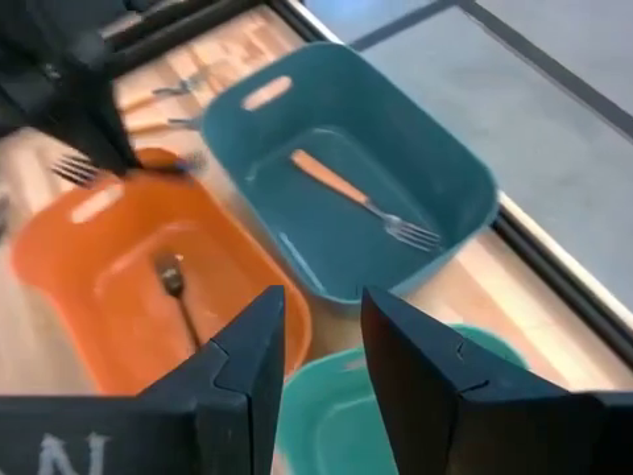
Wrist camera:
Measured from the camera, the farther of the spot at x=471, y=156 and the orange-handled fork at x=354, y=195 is the orange-handled fork at x=354, y=195.
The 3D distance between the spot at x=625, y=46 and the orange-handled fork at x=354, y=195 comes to 70.9in.
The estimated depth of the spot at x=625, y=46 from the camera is 67.3in.
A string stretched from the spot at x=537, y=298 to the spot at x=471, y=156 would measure 6.5in.
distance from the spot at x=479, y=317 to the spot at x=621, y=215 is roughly 48.0in
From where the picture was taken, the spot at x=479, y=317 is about 17.3in away.
